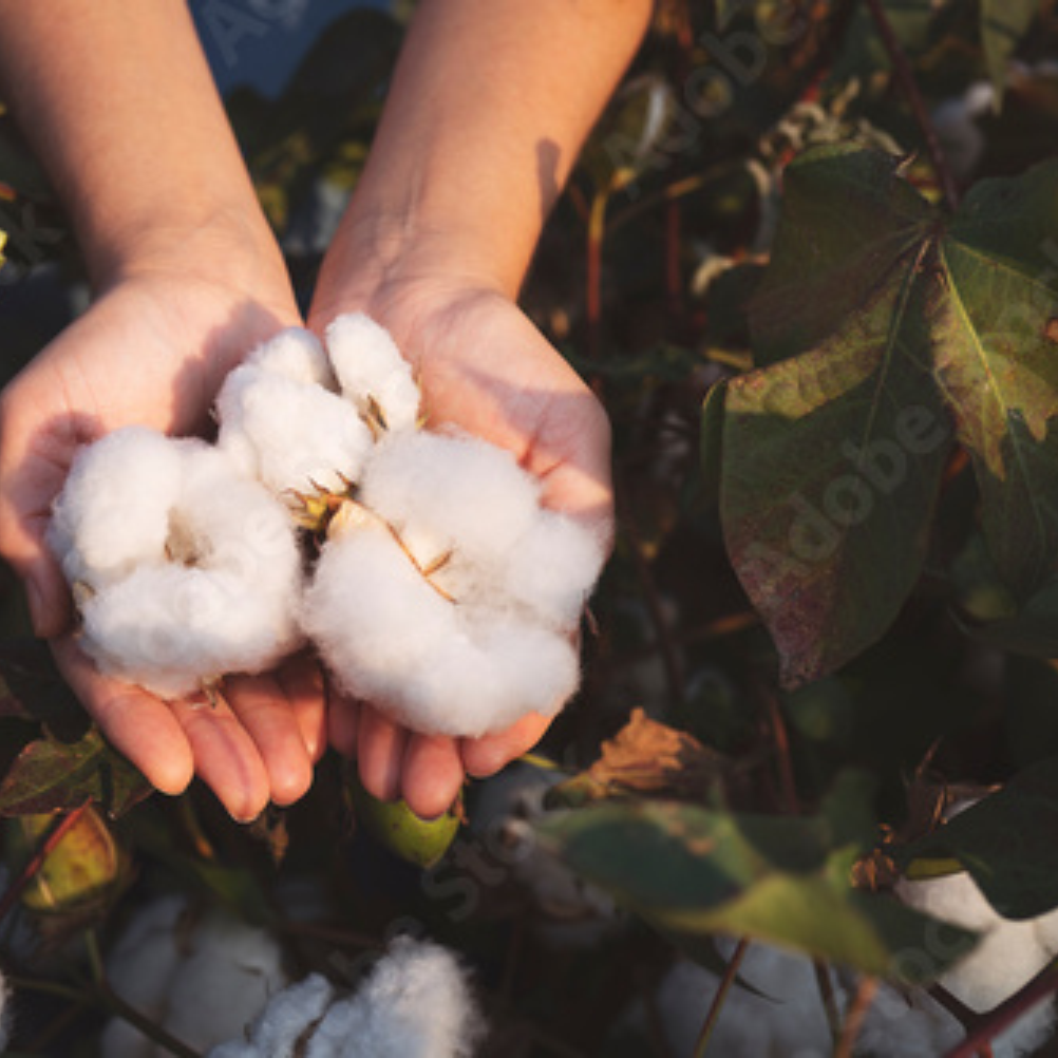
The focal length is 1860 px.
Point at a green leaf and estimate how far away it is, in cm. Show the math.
Location: (749, 882)
Edge pixels: (546, 822), (964, 951)
Apparent size = sqrt((964 - 546)**2 + (951 - 822)**2) = 437 px
True size ~ 10.3 cm
Distance = focal length * true size / apparent size = 1860 * 10.3 / 437 = 43.8 cm
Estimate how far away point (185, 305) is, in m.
0.727
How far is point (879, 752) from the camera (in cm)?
76.7
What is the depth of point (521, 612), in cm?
68.3
